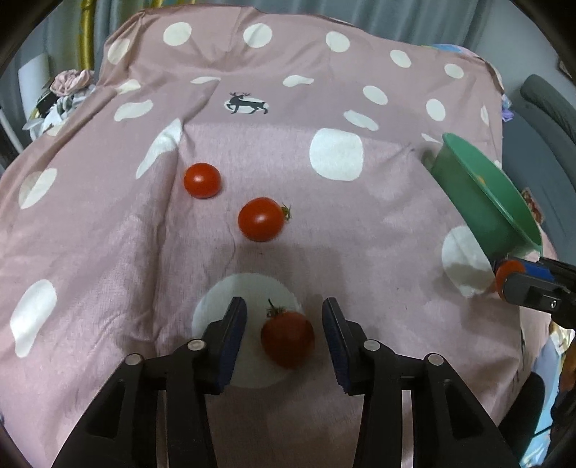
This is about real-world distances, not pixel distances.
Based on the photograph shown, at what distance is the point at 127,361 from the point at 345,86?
574mm

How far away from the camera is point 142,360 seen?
63 mm

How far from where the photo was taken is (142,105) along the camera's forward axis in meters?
0.246

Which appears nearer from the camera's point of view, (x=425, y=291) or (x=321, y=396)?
(x=321, y=396)

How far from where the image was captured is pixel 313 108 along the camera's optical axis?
12.35 inches

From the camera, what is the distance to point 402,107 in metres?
0.430

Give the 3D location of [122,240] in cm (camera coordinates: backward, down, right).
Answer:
(-10.3, -0.3, -9.5)

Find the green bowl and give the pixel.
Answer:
(482, 194)

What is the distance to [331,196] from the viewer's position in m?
0.198

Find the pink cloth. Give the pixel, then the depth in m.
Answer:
(324,90), 0.370 m

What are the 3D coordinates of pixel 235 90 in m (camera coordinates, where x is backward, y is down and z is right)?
(-0.317, -0.276, -0.090)

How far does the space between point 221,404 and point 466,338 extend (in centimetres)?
18.7

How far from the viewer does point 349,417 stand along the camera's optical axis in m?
0.095

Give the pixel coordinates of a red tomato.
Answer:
(287,338)

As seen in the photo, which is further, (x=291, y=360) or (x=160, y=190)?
(x=160, y=190)

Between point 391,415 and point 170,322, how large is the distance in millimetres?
113

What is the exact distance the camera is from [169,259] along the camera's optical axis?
4.96 inches

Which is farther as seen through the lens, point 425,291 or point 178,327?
point 425,291

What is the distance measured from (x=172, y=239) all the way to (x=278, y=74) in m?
0.464

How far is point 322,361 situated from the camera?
0.377 ft
